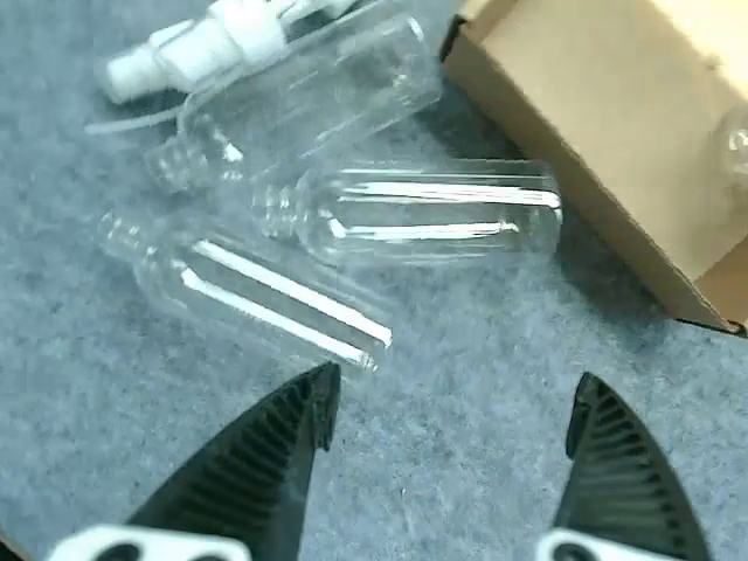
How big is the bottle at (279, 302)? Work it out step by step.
True size ~ 12.6 cm
Opposite edges: (100, 224), (387, 349)
Size in pixels = sqrt((387 - 100)**2 + (349 - 224)**2) = 313 px
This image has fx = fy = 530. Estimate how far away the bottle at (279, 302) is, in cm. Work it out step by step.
Distance from the camera = focal length * true size / size in pixels = 530 * 12.6 / 313 = 21.3 cm
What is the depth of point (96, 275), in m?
0.21
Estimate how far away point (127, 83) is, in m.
0.20
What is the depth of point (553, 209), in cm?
22.0
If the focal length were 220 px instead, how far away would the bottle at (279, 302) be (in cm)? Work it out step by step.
Distance from the camera = focal length * true size / size in pixels = 220 * 12.6 / 313 = 8.9 cm
